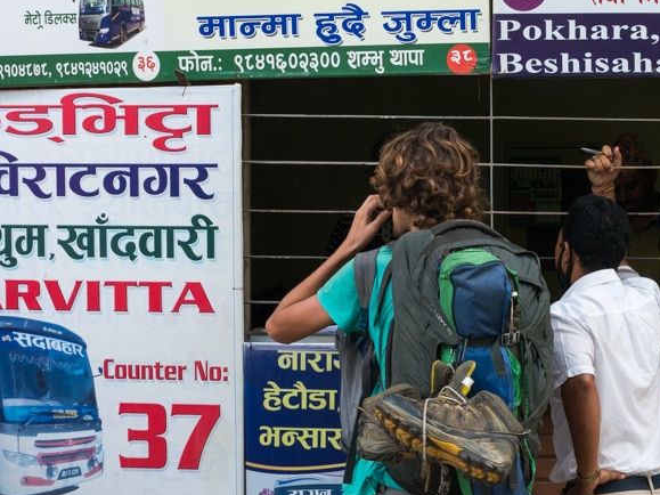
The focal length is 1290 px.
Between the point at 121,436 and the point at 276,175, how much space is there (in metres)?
3.05

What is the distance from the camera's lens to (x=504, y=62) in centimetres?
456

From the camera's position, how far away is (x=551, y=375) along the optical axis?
3.72 metres

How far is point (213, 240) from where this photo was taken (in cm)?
482

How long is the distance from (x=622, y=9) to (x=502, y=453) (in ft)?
5.99

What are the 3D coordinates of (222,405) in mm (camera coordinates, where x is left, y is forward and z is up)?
(368, 4840, -559)

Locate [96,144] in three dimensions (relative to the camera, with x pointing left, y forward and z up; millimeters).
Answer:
(837, 4908, 384)

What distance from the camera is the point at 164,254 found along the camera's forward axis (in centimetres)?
487

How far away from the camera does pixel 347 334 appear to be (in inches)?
151

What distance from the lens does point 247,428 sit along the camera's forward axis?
4816mm

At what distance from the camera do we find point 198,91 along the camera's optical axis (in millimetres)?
4785

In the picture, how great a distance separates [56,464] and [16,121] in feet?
4.12

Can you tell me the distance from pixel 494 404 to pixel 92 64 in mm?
2175

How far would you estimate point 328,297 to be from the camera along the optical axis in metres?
3.77

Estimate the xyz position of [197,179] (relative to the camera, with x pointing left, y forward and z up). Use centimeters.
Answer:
(47, 481, 25)

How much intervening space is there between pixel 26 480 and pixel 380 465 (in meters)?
1.86

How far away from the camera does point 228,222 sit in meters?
4.81
